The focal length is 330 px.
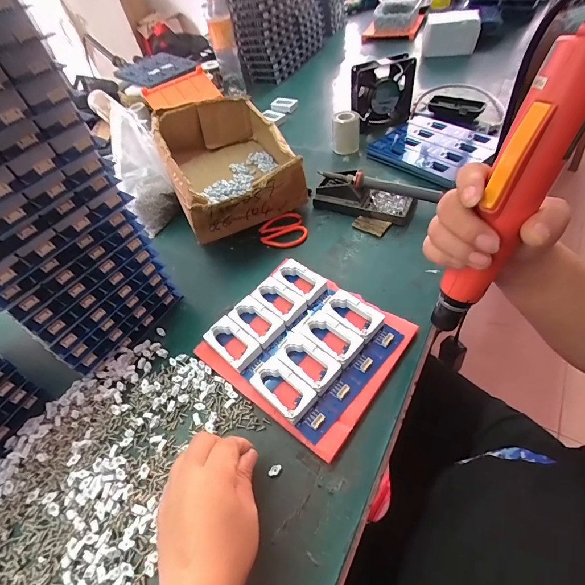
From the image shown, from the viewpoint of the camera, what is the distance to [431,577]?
312mm

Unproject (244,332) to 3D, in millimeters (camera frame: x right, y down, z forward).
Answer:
(-60, 49, 411)

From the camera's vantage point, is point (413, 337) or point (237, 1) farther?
point (237, 1)

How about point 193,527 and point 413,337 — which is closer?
point 193,527

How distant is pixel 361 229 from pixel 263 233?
0.520 ft

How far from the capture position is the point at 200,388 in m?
0.39

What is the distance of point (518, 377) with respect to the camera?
1.00 m

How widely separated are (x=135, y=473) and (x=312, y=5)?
1.33 meters

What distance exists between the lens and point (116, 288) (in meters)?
0.41

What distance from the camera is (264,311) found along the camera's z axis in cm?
42.6

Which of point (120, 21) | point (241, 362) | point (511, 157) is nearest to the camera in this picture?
point (511, 157)

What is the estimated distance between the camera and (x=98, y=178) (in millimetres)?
342

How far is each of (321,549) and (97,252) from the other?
376 mm

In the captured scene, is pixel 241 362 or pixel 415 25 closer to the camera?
pixel 241 362

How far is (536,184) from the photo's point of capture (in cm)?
22.5

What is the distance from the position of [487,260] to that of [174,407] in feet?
1.15

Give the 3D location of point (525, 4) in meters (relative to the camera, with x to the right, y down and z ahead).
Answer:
(0.626, -0.773, 0.888)

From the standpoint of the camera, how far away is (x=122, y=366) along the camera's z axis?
42.6 centimetres

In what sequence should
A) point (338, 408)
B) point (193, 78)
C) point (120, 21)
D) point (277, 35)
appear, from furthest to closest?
1. point (120, 21)
2. point (277, 35)
3. point (193, 78)
4. point (338, 408)

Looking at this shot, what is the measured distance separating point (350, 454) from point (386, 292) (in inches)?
8.33

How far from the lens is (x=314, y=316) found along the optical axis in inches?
16.03

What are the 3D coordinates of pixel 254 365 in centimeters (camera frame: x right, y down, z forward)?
(-4.6, 8.7, 39.7)

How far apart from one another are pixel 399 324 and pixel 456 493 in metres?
0.19
